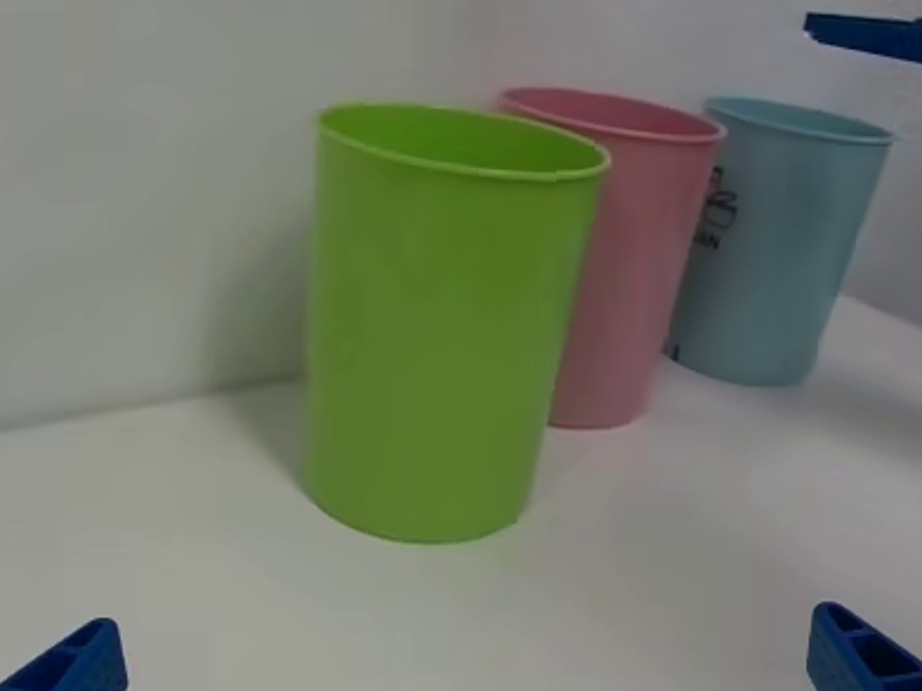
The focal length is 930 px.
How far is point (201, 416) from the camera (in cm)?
60.6
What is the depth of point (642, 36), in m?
0.718
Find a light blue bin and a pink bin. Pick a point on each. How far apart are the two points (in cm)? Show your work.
Light blue bin: pixel (774, 244), depth: about 69.3 cm
Pink bin: pixel (623, 258), depth: about 58.2 cm
Difference in the image plane: about 13.4 cm
Depth difference = 69.3 - 58.2 = 11.1 cm
Distance = sqrt(difference in the image plane^2 + depth difference^2) = sqrt(13.4^2 + 11.1^2) = 17.4 cm
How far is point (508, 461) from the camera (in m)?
0.506
